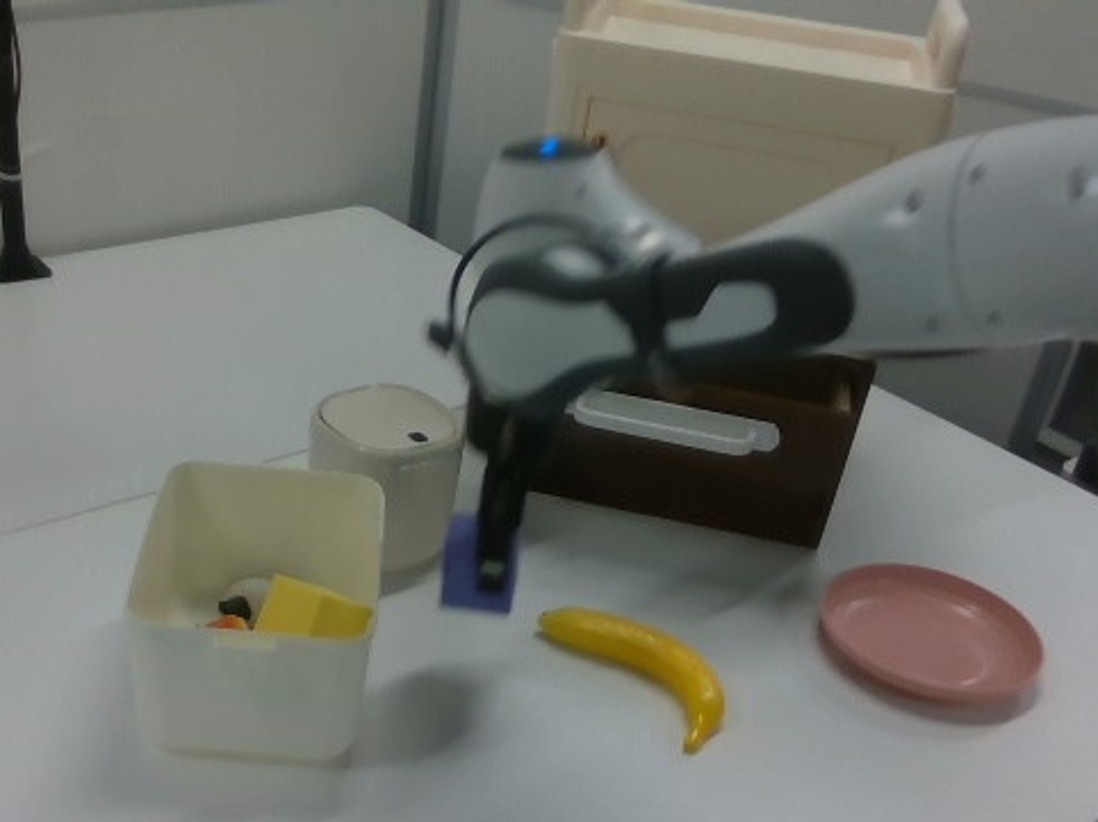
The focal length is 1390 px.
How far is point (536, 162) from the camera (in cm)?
90.5
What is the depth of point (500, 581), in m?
1.087
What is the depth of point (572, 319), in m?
0.809
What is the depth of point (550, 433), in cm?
102.5
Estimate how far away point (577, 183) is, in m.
0.900
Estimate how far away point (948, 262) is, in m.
0.686
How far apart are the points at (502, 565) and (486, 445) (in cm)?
9.4
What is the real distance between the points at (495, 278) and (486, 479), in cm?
24.3
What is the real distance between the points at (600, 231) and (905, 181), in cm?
23.4
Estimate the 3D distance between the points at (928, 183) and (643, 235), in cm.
22.3
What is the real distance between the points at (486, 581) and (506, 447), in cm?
12.1
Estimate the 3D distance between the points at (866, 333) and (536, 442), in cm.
33.2
